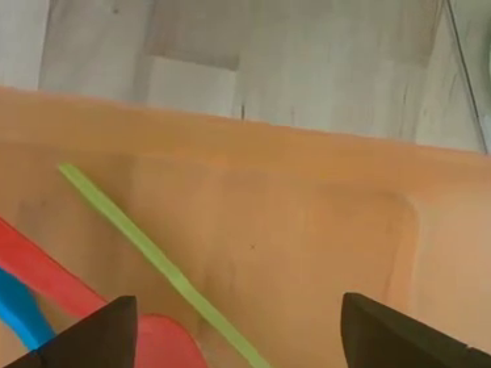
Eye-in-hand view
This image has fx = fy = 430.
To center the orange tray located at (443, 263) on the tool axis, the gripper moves 11 centimeters to the right and 3 centimeters down.
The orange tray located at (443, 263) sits 15 centimeters from the gripper's fingertips.
